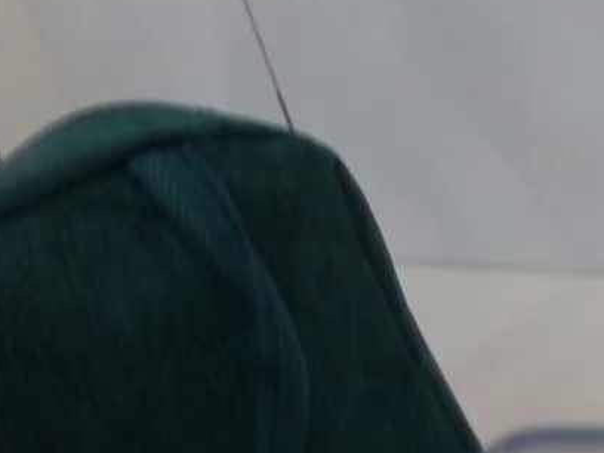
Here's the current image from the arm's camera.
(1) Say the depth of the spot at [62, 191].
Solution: 23.2 cm
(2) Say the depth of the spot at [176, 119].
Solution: 25.4 cm
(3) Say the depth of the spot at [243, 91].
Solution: 73.7 cm
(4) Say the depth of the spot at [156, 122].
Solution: 25.1 cm
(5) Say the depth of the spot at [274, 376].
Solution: 24.4 cm
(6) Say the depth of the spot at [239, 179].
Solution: 24.3 cm
